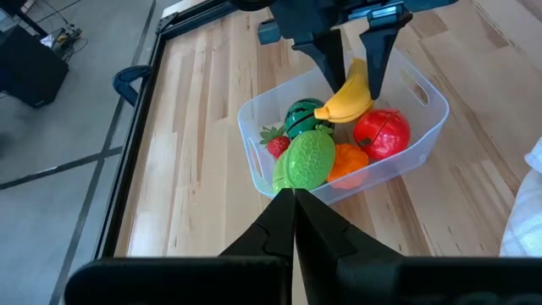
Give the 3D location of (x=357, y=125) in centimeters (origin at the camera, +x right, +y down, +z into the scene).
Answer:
(9.7, -3.4, 31.2)

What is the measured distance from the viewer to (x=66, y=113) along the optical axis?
2734 mm

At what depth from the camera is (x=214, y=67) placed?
56.0cm

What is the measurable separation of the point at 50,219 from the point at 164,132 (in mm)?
2126

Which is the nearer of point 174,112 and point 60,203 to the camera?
point 174,112

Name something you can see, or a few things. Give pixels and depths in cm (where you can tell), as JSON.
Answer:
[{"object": "watermelon", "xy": [301, 114], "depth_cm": 33.7}, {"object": "bumpy green fruit", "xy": [306, 161], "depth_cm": 27.4}, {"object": "red fruit", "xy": [382, 134], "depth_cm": 29.1}, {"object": "clear tupperware", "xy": [423, 93]}, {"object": "strawberry", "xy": [275, 141], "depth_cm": 36.0}]

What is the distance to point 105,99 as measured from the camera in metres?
2.58

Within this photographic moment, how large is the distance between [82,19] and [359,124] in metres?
5.02

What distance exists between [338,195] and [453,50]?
0.26 meters

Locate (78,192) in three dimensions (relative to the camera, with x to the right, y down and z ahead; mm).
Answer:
(-1459, 280, 2034)

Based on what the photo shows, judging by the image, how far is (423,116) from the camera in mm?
316

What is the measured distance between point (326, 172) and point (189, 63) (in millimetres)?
461

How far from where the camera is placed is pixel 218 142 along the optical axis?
0.45m

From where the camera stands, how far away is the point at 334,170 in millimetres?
299

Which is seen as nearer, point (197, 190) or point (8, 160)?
point (197, 190)

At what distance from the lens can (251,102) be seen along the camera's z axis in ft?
1.34

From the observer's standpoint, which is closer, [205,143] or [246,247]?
[246,247]

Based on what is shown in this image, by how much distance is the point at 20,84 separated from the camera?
276.9cm
